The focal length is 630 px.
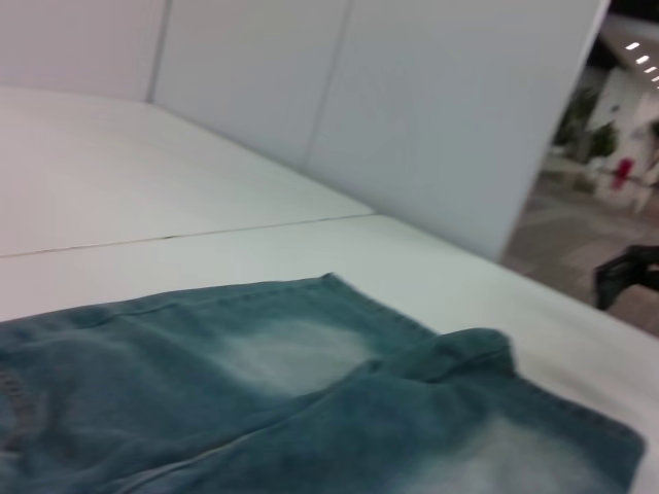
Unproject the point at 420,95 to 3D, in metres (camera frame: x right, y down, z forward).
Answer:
(0.162, -0.256, 1.037)

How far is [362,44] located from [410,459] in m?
0.841

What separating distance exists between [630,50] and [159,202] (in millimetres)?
4691

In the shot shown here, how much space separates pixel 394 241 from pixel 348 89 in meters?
0.336

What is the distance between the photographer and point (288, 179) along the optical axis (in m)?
1.089

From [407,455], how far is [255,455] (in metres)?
0.111

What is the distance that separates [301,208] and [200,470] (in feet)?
2.118

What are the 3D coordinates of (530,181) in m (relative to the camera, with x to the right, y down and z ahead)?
(0.319, -0.105, 0.966)

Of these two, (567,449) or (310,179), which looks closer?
(567,449)

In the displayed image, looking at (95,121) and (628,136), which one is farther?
(628,136)

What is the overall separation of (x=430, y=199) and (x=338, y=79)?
0.897 ft

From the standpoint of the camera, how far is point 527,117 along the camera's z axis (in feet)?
3.132

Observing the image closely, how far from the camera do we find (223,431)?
0.348 m

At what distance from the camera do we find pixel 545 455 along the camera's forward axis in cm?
45.6

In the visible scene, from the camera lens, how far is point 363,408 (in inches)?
15.65

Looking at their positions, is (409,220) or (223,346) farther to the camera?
(409,220)

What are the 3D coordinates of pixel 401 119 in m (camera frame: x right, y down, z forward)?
(0.132, -0.220, 1.060)

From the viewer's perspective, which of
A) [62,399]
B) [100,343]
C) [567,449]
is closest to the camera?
[62,399]

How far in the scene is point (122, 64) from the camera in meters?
1.242

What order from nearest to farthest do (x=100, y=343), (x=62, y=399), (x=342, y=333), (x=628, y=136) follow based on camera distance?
(x=62, y=399), (x=100, y=343), (x=342, y=333), (x=628, y=136)

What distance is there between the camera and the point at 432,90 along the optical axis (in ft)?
3.365

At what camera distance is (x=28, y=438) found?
1.056 ft

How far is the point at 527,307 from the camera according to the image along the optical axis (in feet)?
2.614
